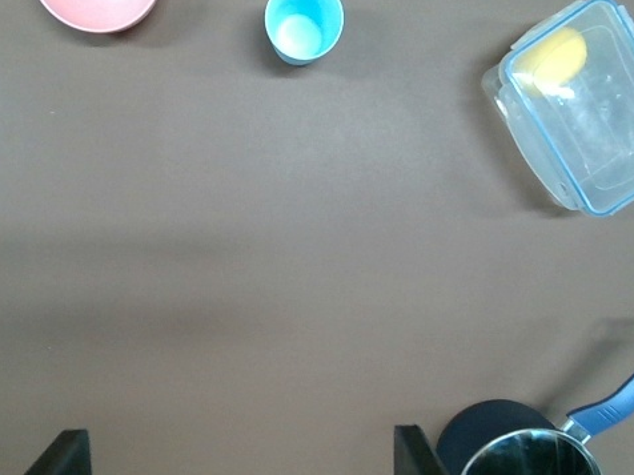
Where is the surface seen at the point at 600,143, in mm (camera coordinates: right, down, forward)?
(298, -100, 565)

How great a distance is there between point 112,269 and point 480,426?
1.538 feet

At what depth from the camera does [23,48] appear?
550 millimetres

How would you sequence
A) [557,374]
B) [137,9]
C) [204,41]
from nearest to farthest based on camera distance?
[137,9], [204,41], [557,374]

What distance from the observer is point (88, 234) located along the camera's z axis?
0.582 m

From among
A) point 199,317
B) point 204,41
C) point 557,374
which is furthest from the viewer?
point 557,374

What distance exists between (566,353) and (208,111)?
1.729 ft

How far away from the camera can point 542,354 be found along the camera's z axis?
2.157 feet

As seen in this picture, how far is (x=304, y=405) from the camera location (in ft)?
2.081

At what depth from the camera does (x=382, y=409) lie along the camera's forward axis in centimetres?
64.5

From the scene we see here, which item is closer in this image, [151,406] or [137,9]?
[137,9]

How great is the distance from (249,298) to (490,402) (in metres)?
0.327

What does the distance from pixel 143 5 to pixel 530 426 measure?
62.9 centimetres

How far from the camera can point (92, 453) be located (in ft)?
2.015

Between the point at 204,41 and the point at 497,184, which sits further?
the point at 497,184

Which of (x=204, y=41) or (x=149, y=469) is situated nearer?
(x=204, y=41)

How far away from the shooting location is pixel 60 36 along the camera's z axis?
553 mm

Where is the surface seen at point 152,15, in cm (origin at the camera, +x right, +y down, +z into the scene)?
(-18.3, -24.7, 56.1)

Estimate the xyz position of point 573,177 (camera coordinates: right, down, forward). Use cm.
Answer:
(26.3, -6.2, 55.0)

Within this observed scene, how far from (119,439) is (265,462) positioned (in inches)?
7.26

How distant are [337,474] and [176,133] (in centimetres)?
46.4

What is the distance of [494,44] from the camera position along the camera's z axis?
23.75 inches

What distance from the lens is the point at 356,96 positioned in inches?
23.44
